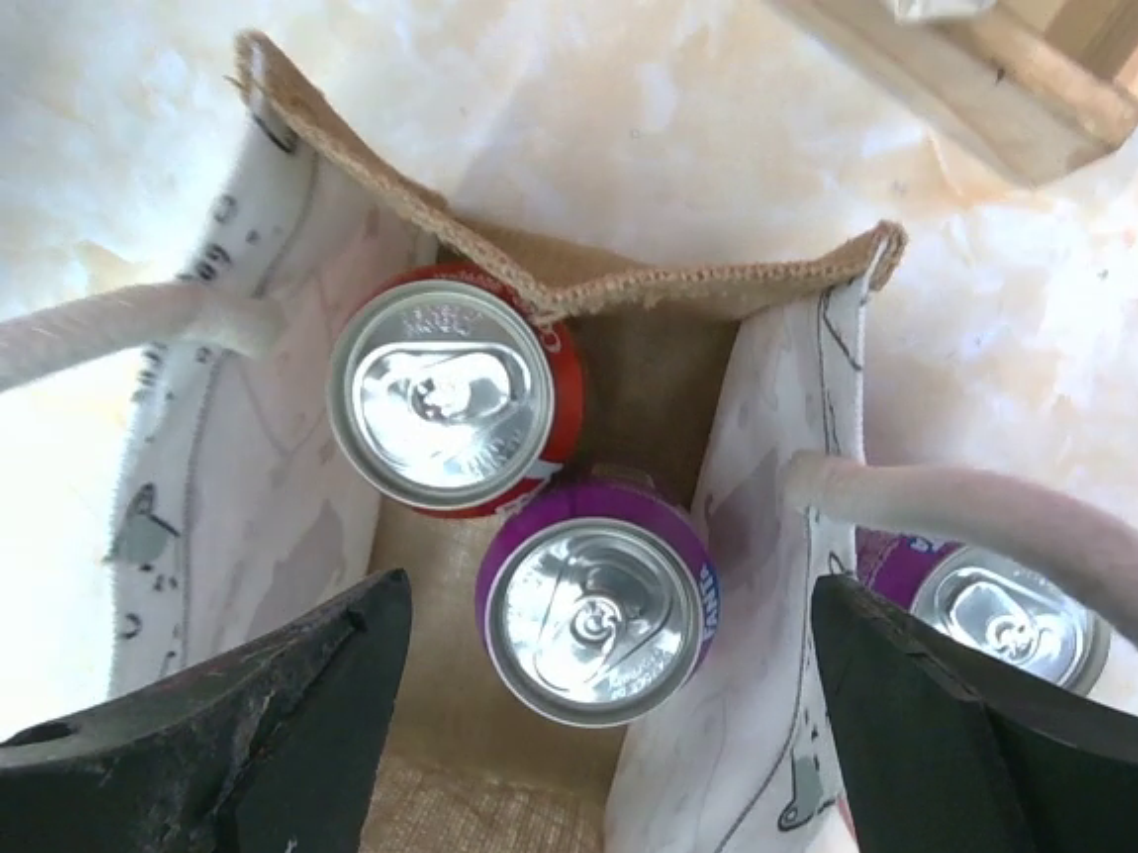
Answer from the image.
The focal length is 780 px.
Query: Is the purple can located at (596, 584)'s width bigger than 3 centimeters?
Result: Yes.
Query: Please report the distance between the lens and the bag located at (529, 832). (Unit: cm)
Result: 25.7 centimeters.
Query: Could you estimate how far the purple can located at (596, 584) is from the camera? (Unit: cm)
Result: 19.0 centimeters.
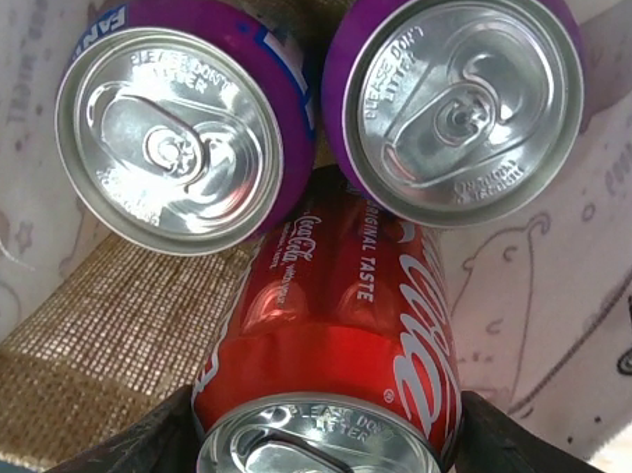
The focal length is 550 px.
Query: Is the purple fanta can located at (184, 109)'s width bigger than 8 centimeters?
Result: No.
Query: Please report the distance between the lens and the red cola can located at (327, 398). (Unit: cm)
Result: 10.4 centimeters.
Query: Could you estimate how far the purple fanta can located at (184, 109) is from the camera? (Unit: cm)
Result: 12.2 centimeters.
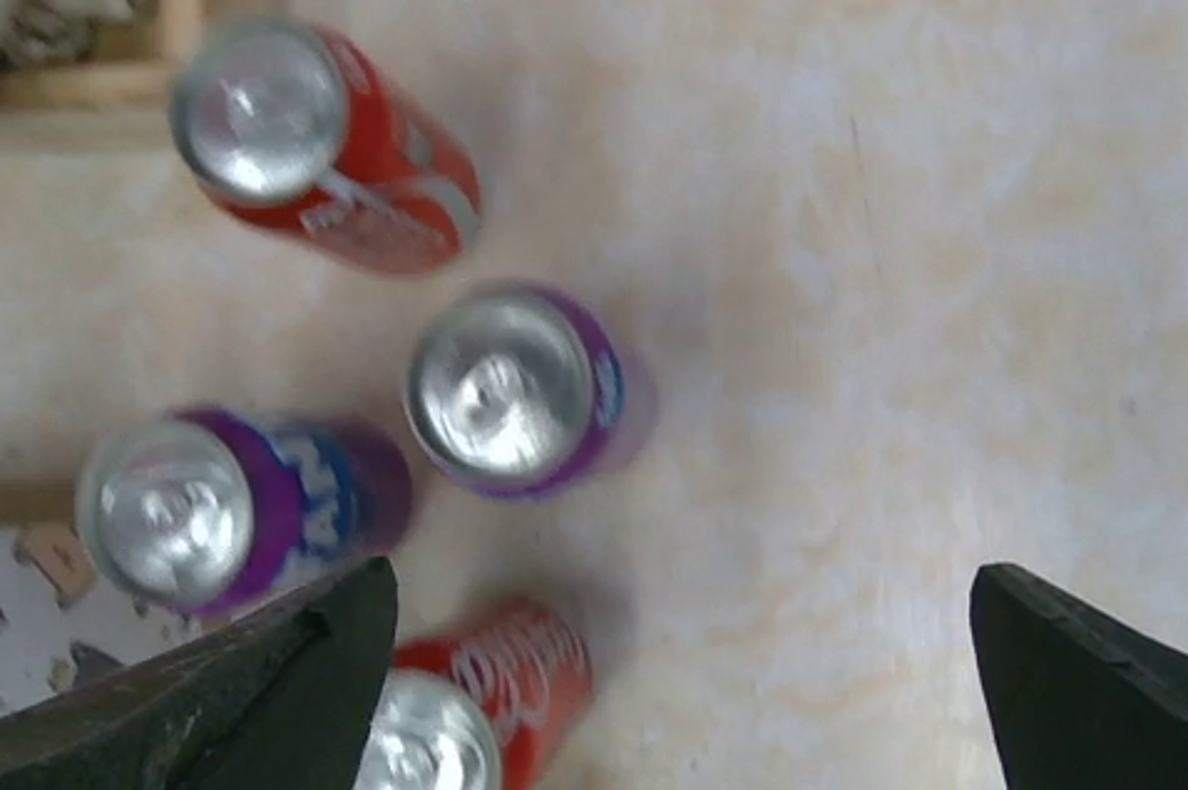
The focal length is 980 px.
Query: Is the beverage located at (297, 135)'s width bigger than 4 centimeters?
Result: Yes.
Query: Please report the distance between the lens and the red cola can located at (478, 701). (Unit: cm)
Result: 27.6 centimeters.
Query: Could you estimate how far the beverage located at (297, 135) is from the camera? (Unit: cm)
Result: 27.6 centimeters.
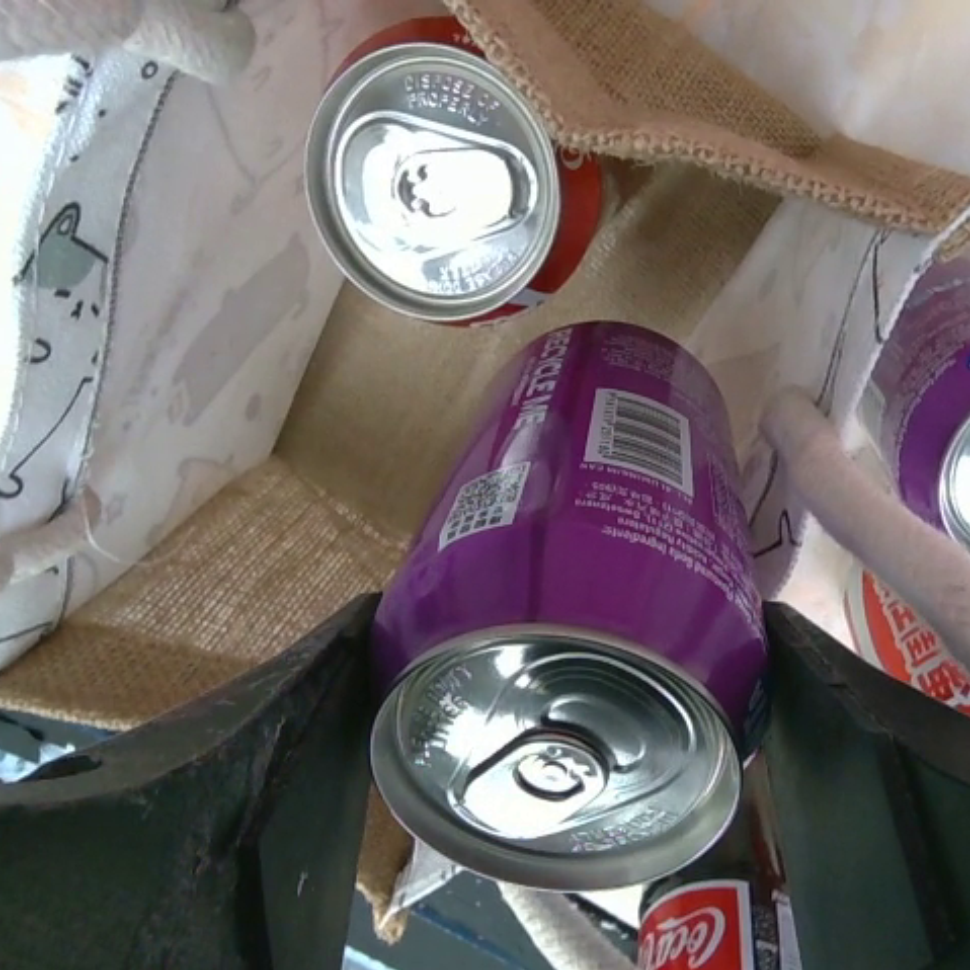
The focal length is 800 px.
Query: Is the soda can located at (568, 636)'s width bigger than 4 centimeters?
Result: Yes.
Query: Please report the distance between the lens and the red can located at (450, 207). (Unit: cm)
Result: 16.2 centimeters.
Query: Could you estimate how far the soda can located at (568, 636) is from the camera? (Unit: cm)
Result: 10.1 centimeters.
